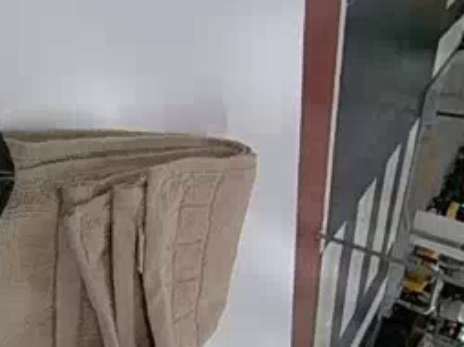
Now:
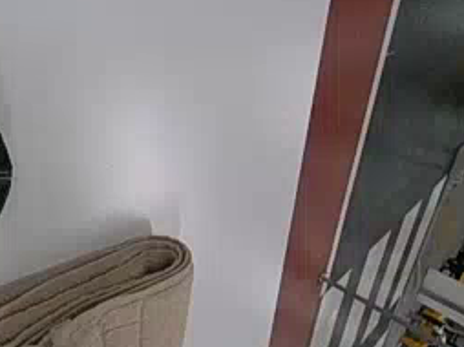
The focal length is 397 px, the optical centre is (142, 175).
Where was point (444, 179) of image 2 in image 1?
[418, 122]
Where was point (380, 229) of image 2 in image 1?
[367, 177]
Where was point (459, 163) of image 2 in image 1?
[429, 103]
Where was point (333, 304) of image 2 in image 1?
[333, 258]
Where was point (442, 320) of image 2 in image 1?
[436, 257]
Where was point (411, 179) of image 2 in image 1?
[388, 126]
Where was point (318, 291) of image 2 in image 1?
[318, 248]
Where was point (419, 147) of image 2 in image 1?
[390, 92]
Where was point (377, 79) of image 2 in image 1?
[341, 30]
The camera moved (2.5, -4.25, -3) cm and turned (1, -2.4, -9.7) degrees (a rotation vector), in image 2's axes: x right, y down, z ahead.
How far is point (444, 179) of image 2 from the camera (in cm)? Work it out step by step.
In image 1: (418, 122)
Lens distortion: small
With the camera's turn undone = (418, 122) rotated by (-1, 2.4, 9.7) degrees = (448, 178)
Disparity in x = 448 − 444 = 4 px, too small to triangulate
Depth ≈ 561.3 cm
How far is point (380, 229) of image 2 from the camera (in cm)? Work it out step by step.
In image 1: (367, 177)
Lens distortion: small
With the camera's turn undone = (367, 177) rotated by (-1, 2.4, 9.7) degrees = (385, 224)
Disparity in x = 385 − 380 = 5 px, too small to triangulate
Depth ≈ 418.4 cm
